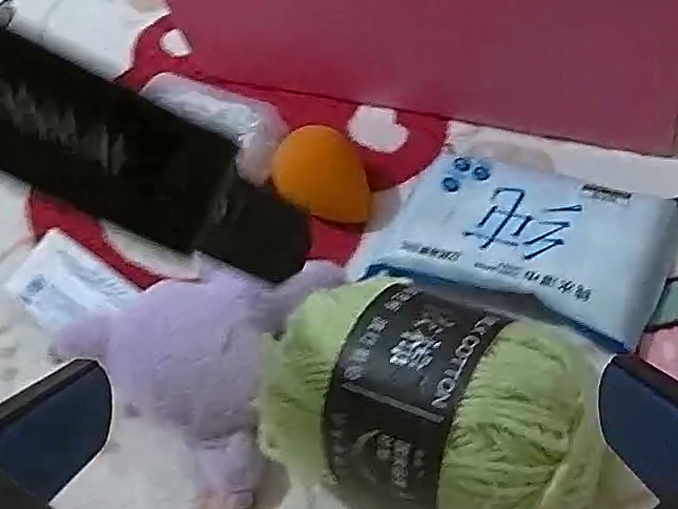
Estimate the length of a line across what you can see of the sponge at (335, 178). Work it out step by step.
Actual size ~ 5.3 cm
Opposite edges: (277, 149), (374, 198)
Apparent size = sqrt((374 - 277)**2 + (198 - 149)**2) = 109 px
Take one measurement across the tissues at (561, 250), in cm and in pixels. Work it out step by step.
Actual size ~ 12.4 cm
Opposite edges: (397, 207), (667, 279)
Apparent size = sqrt((667 - 397)**2 + (279 - 207)**2) = 279 px
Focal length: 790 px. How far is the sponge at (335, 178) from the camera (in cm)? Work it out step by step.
Depth = focal length * actual size / apparent size = 790 * 5.3 / 109 = 38.4 cm
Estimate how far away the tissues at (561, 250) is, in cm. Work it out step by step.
Depth = focal length * actual size / apparent size = 790 * 12.4 / 279 = 35.1 cm
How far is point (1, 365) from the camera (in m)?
0.343
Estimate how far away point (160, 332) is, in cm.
31.2
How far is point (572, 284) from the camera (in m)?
0.302
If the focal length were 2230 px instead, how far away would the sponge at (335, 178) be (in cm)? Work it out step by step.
Depth = focal length * actual size / apparent size = 2230 * 5.3 / 109 = 108.4 cm
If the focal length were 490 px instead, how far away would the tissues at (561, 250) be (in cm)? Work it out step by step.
Depth = focal length * actual size / apparent size = 490 * 12.4 / 279 = 21.8 cm
